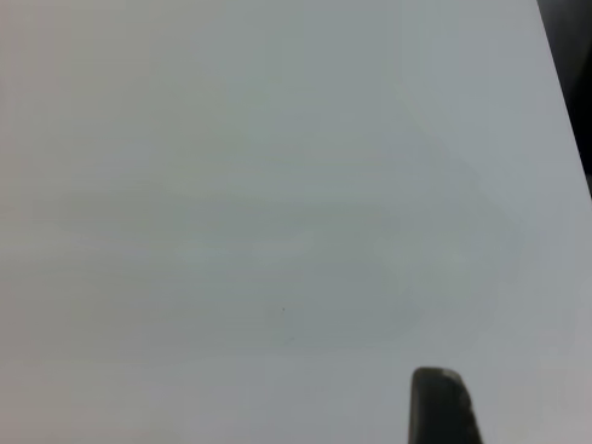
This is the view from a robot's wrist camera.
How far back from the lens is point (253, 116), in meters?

roughly 0.580 m

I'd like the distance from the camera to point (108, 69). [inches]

roughly 23.4 in

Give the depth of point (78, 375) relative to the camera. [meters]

roughly 0.467 m

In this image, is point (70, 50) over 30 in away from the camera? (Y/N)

N

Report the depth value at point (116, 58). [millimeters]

roughly 601 mm

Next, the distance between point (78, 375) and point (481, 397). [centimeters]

roughly 25.6 cm

